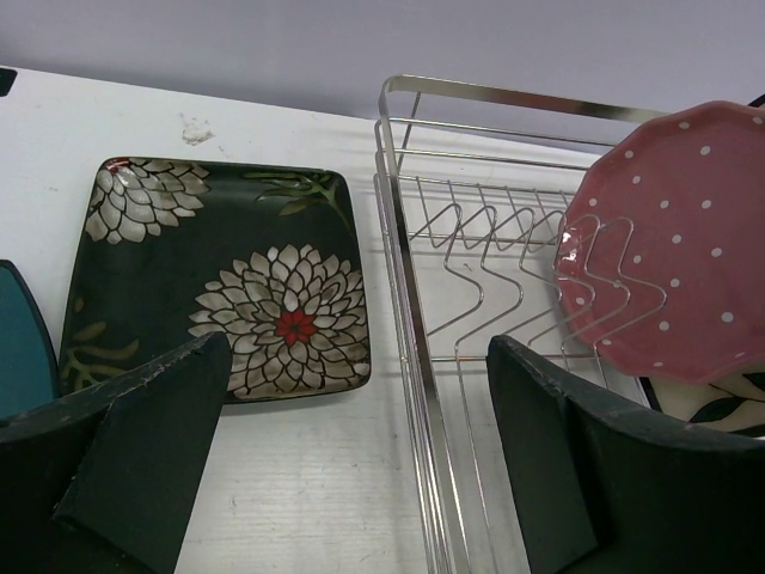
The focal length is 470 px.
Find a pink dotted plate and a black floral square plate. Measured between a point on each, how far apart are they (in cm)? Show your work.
Pink dotted plate: at (665, 215), depth: about 34.6 cm
Black floral square plate: at (243, 251), depth: about 35.9 cm
Difference in the image plane: about 31.8 cm
Depth difference = 35.9 - 34.6 = 1.3 cm
Distance = sqrt(difference in the image plane^2 + depth difference^2) = sqrt(31.8^2 + 1.3^2) = 31.8 cm
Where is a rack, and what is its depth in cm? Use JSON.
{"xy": [473, 203], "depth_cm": 45.2}
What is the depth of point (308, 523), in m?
0.288
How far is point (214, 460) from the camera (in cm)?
29.2
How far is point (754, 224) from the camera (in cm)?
29.4
